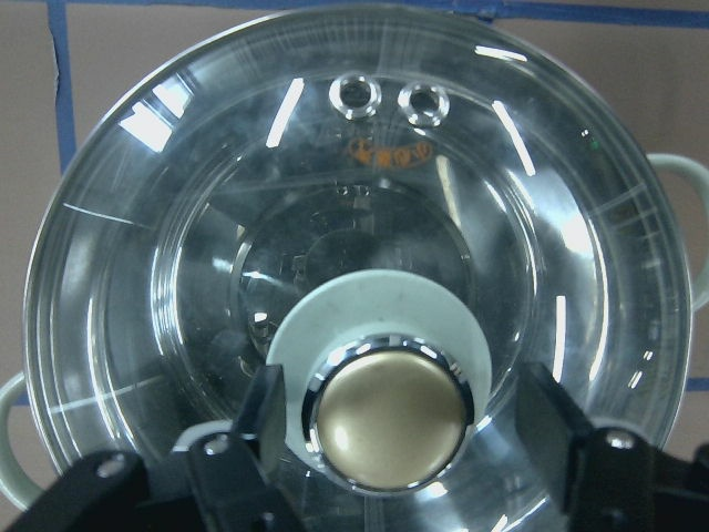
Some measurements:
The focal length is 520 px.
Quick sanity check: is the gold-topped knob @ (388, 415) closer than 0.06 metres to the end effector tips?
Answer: yep
